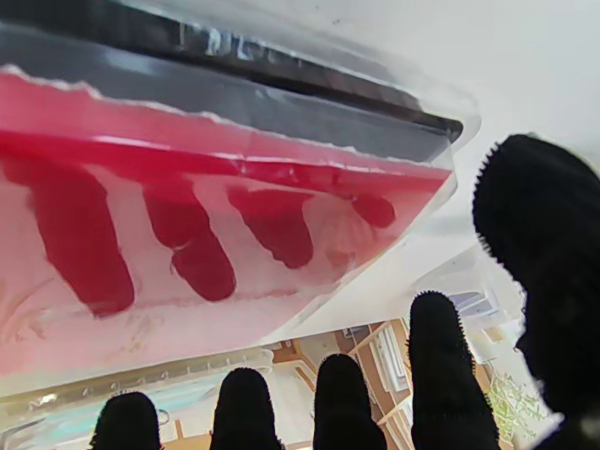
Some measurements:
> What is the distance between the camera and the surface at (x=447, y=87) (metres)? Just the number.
0.190
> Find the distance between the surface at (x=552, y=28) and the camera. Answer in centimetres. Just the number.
17.3
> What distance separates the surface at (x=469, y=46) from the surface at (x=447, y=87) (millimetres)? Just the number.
22
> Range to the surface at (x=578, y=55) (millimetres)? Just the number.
193
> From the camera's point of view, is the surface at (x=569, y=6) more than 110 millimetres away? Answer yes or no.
Yes
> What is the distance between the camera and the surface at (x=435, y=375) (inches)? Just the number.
5.0
